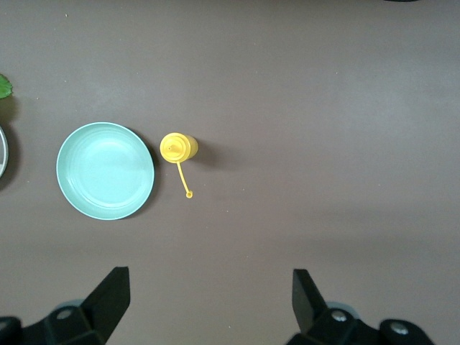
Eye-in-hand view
To be horizontally centred in the photo, the mint-green plate near (104, 165) would need to move right.
For the yellow squeeze bottle to get to the mint-green plate near (104, 165), it must be dragged across the image to the left.
